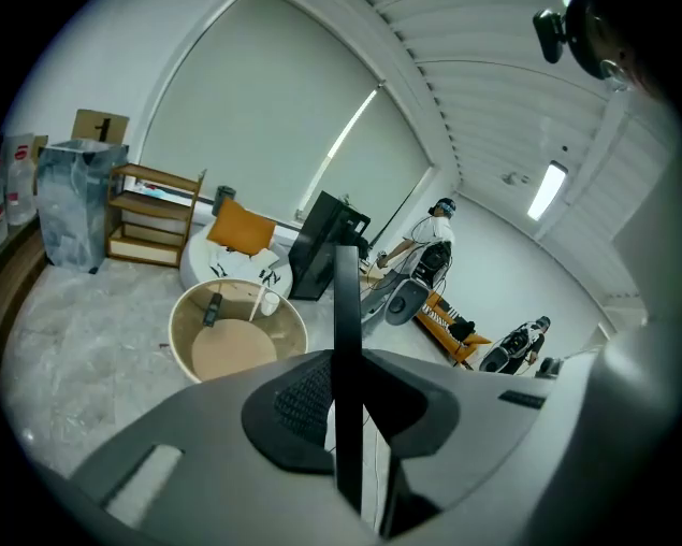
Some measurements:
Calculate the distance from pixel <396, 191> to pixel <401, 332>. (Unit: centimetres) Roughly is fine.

227cm

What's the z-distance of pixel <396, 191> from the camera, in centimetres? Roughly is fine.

248cm

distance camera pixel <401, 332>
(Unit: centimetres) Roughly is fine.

224cm

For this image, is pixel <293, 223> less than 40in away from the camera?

Nope

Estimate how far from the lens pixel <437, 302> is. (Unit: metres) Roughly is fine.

2.97m

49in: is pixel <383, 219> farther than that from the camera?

Yep

